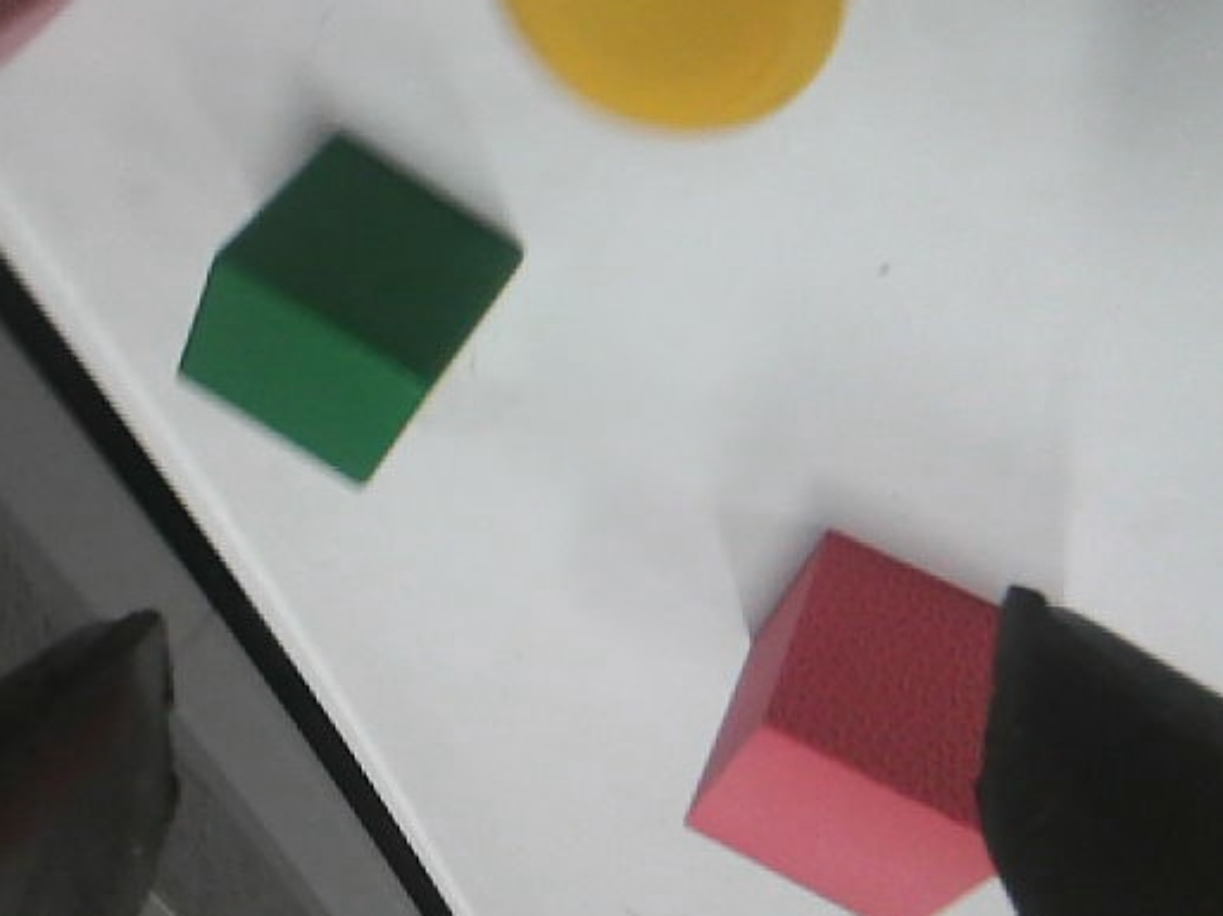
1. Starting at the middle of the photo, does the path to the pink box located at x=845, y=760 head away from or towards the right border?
towards
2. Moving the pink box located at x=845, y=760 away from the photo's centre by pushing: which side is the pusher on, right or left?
left
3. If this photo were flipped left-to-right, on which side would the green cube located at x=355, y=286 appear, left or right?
right
